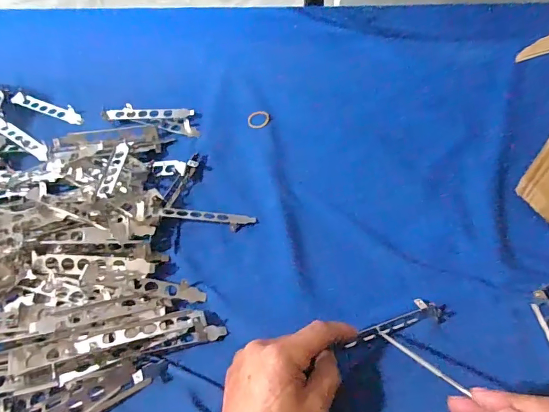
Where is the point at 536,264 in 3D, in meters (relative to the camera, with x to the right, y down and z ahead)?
(0.265, 0.059, 0.414)

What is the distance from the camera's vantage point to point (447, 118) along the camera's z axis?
0.56 metres

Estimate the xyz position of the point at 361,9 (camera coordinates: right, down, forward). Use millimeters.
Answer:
(152, -343, 714)

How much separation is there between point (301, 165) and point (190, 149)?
0.15 meters

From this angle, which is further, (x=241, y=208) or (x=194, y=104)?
(x=194, y=104)

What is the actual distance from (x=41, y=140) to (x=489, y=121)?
0.60 metres

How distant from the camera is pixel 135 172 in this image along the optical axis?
1.567 feet

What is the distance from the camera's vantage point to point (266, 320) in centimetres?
40.0

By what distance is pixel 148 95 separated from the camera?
1.999ft

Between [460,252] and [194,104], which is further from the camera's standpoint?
[194,104]

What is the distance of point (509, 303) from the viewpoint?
0.40 m

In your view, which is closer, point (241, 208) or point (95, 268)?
point (95, 268)

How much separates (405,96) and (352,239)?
0.873 feet

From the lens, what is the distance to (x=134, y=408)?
13.98 inches

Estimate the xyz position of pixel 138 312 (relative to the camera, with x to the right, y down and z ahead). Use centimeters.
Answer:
(-13.0, 10.1, 39.0)

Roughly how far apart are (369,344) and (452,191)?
8.34 inches

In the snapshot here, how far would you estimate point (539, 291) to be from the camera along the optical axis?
0.38m

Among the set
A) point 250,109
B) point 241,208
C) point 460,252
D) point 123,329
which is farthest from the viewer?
point 250,109

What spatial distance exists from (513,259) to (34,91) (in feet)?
2.22

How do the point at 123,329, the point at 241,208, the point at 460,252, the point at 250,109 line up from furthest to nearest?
the point at 250,109, the point at 241,208, the point at 460,252, the point at 123,329

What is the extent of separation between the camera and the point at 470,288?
0.41 meters

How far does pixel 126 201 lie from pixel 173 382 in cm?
20.0

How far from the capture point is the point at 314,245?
0.45 meters
